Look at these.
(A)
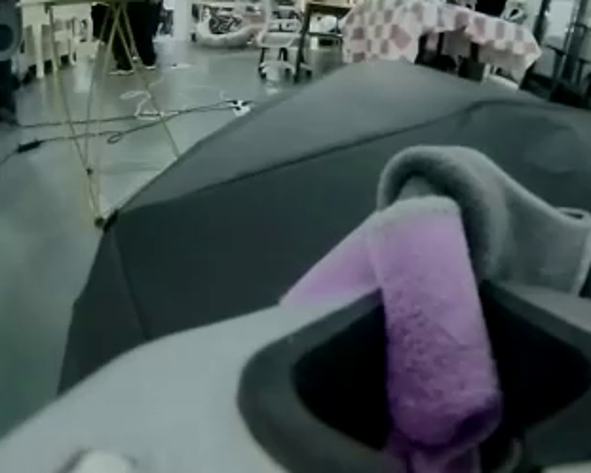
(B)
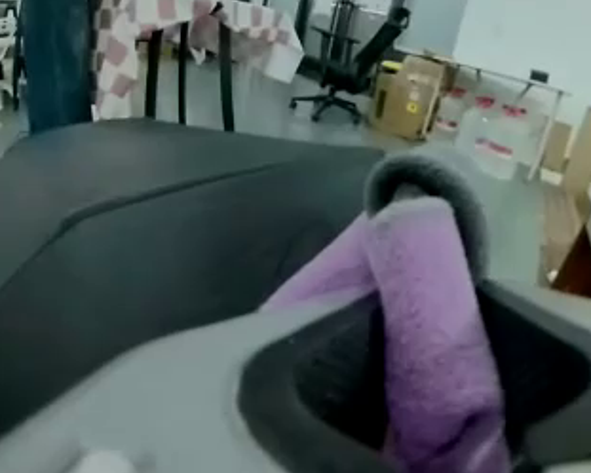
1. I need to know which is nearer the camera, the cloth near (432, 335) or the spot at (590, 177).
The nearer one is the cloth near (432, 335).
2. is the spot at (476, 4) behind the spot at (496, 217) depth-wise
yes
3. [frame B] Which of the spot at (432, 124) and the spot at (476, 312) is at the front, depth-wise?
The spot at (476, 312) is closest.
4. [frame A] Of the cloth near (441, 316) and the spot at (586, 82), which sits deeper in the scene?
My answer is the spot at (586, 82).
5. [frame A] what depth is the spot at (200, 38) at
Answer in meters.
Close to 4.01 m.
